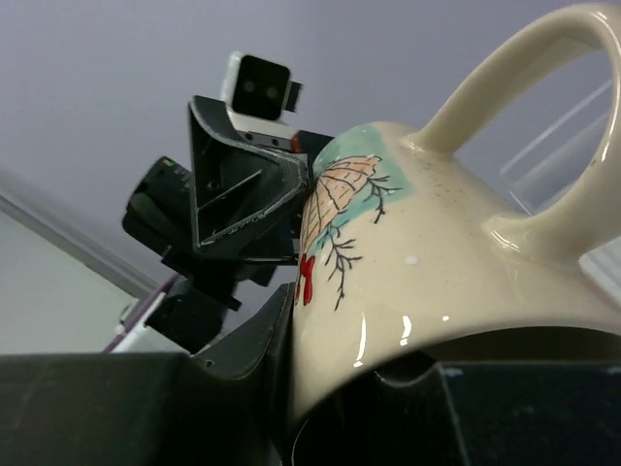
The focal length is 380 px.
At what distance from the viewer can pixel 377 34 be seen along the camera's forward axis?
0.49 metres

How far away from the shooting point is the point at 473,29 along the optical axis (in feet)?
1.58

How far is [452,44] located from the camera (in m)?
0.49

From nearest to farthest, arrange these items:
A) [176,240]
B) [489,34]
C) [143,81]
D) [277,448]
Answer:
[277,448]
[176,240]
[489,34]
[143,81]

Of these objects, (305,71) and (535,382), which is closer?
(535,382)

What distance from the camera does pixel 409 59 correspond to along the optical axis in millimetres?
504

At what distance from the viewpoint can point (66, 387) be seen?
32mm

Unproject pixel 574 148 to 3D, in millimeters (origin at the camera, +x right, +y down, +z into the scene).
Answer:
(263, -93, 386)

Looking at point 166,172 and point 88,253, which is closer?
point 166,172

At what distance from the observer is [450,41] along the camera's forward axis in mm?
489

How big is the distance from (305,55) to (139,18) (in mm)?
227

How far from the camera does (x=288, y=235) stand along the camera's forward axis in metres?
0.23

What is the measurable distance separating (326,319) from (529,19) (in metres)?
0.55

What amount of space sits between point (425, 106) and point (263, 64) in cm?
32.8

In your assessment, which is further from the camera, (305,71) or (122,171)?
(122,171)

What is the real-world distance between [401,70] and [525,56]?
0.46 m

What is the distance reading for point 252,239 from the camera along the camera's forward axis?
0.679 feet

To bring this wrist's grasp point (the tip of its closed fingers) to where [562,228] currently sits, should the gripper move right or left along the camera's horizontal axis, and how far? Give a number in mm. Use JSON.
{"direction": "right", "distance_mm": 56}

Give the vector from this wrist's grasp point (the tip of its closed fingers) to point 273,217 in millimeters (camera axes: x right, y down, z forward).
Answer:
(-19, -27, 22)

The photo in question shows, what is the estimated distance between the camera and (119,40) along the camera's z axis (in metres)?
0.52

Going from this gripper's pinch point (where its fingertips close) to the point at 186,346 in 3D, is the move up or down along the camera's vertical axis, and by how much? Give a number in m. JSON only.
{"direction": "down", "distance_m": 0.082}

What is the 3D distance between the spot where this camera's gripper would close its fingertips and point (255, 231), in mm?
49

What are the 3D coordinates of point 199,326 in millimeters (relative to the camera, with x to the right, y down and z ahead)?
(-107, 79, 343)

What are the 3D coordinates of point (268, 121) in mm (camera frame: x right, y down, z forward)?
(-37, -86, 280)

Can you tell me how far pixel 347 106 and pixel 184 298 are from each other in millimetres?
358

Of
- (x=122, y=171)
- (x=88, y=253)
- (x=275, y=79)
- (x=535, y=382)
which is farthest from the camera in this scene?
(x=88, y=253)

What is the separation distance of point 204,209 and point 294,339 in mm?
129
